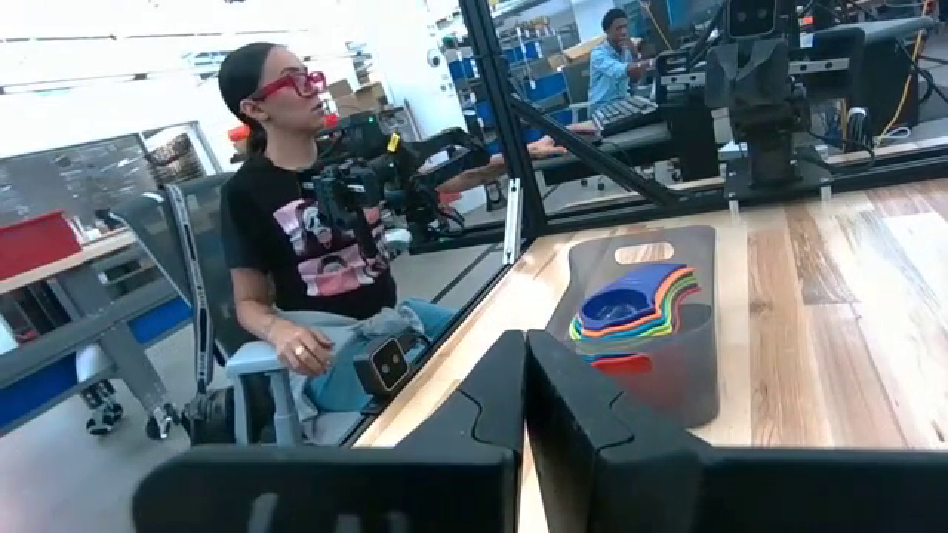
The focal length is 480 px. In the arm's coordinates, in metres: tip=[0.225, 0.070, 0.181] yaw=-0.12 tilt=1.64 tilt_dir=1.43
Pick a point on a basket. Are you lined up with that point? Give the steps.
Basket: pixel (696, 376)
Going straight down, the gripper lands: below the image
Error right in the image ≈ 0.094 m
Error up in the image ≈ 0.184 m
Image right, in the arm's axes = (cos(yaw), sin(yaw)) = (cos(-0.12), sin(-0.12)) = (0.993, -0.120)
Image up, in the arm's axes = (-sin(yaw), cos(yaw)) = (0.120, 0.993)
Move = error right · image right + error up · image up = 0.094 · (0.993, -0.120) + 0.184 · (0.120, 0.993) = (0.115, 0.171) m
Goal = tip + move = (0.225, 0.070) + (0.115, 0.171) = (0.340, 0.241) m
Length of the move = √(0.115² + 0.171²) = 0.206 m
Lined up (within 0.02 m)? 0.206 ≥ 0.02, so no
